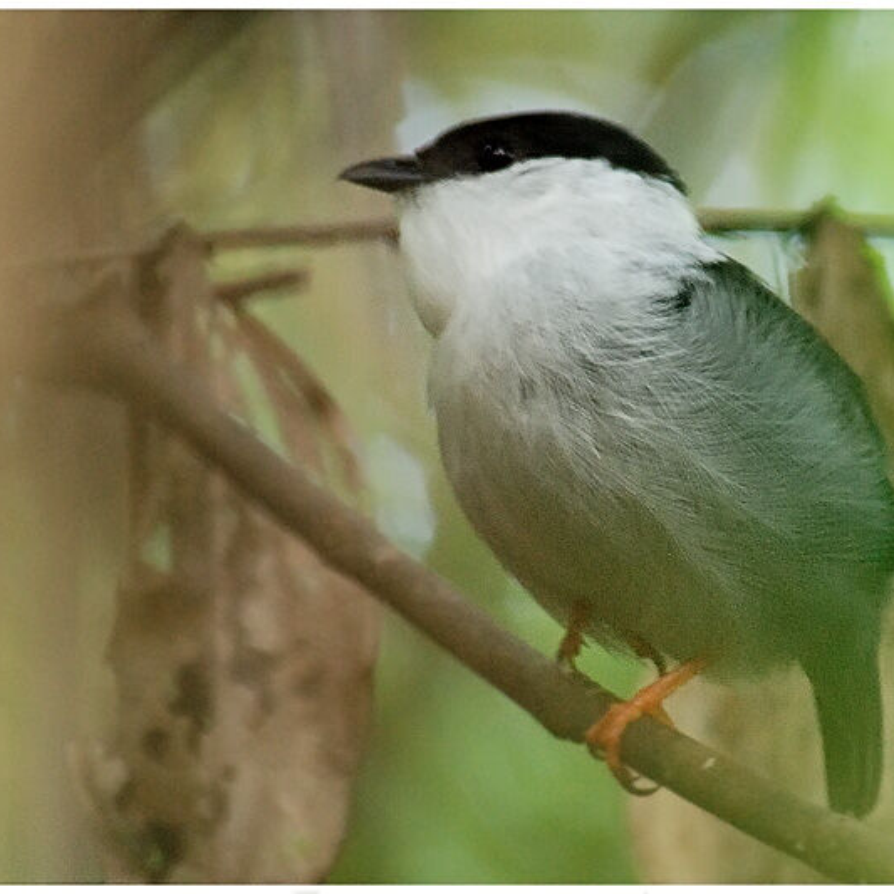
The actual distance between the thin branch at (713,220) and the bird at (646,423) is close to 35 mm.
The span of the bird from edge to edge is 47 mm.
The distance from the camera to the bird is 268 mm.
Tip to tip, the bird measures about 97 mm.
